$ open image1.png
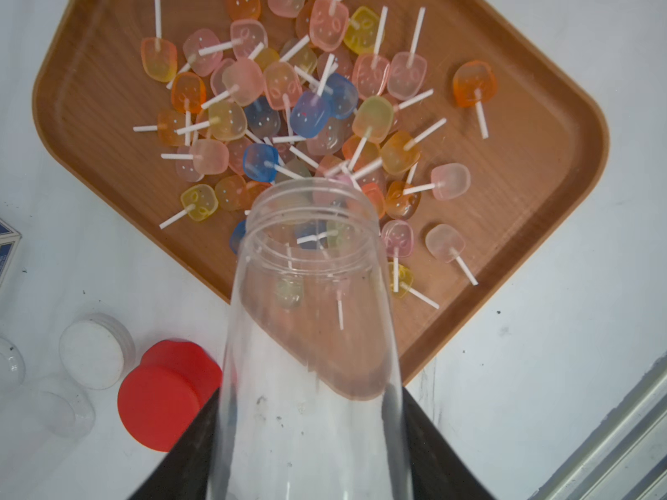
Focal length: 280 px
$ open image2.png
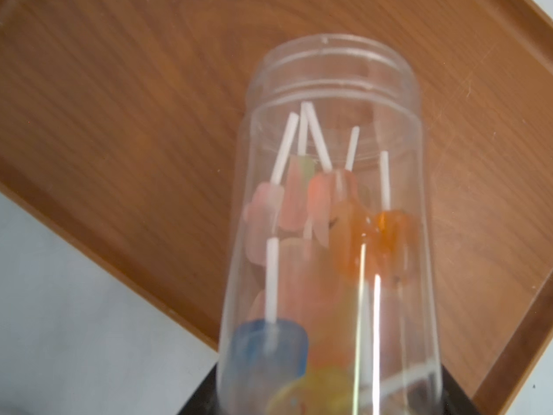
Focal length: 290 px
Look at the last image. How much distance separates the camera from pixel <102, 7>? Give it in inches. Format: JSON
{"value_in": 5.9}
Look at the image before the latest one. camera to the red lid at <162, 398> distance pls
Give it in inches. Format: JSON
{"value_in": 7.5}
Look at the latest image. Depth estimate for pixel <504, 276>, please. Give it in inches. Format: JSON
{"value_in": 5.7}
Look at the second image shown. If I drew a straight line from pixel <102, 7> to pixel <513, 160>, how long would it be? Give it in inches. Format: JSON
{"value_in": 8.6}
